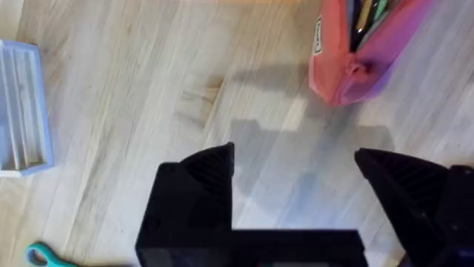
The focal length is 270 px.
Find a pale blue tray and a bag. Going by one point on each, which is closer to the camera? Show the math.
Pale blue tray: at (21, 107), depth ≈ 38.7 cm
Bag: at (364, 63), depth ≈ 22.8 cm
Compare the depths: 22.8 < 38.7
Closer: bag
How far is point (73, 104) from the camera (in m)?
0.40
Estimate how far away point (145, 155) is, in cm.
37.9
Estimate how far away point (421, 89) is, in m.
0.30
